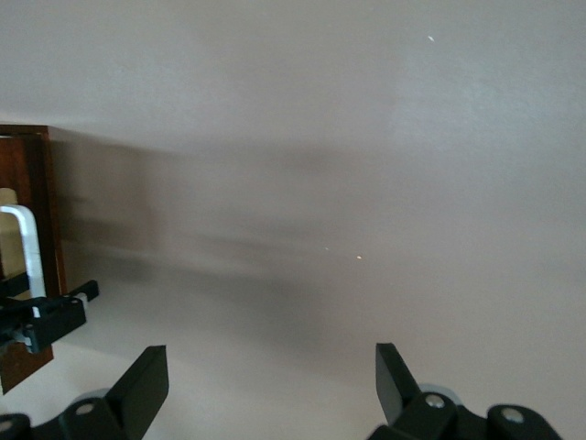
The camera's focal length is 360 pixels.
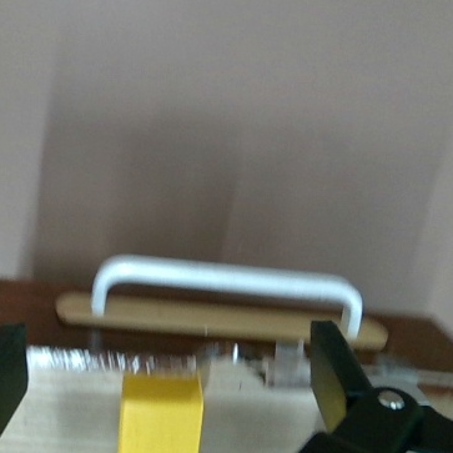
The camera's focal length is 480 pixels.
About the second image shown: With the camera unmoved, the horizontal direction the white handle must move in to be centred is left.
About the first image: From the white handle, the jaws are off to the right as seen in the photo.
